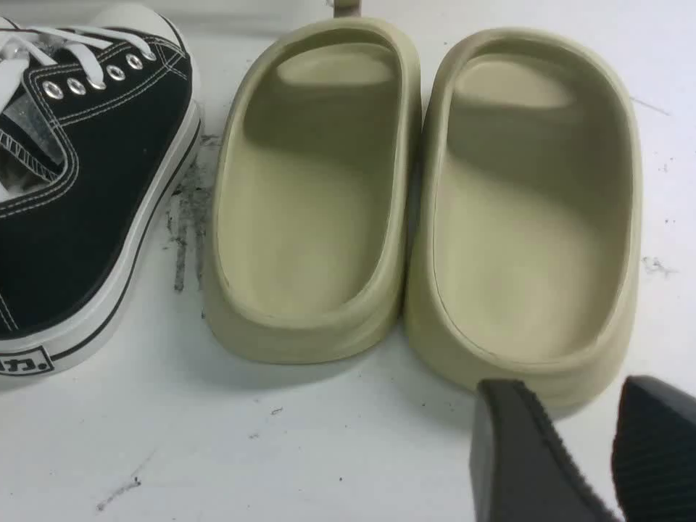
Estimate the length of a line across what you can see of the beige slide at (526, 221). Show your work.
Actual span ≈ 8.9 cm
Edges: (421, 210), (640, 234)
Span in pixels = √((640 − 421)² + (234 − 210)²) = 220 px
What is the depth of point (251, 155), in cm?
32.7
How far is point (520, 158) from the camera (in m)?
0.323
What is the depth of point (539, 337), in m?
0.257
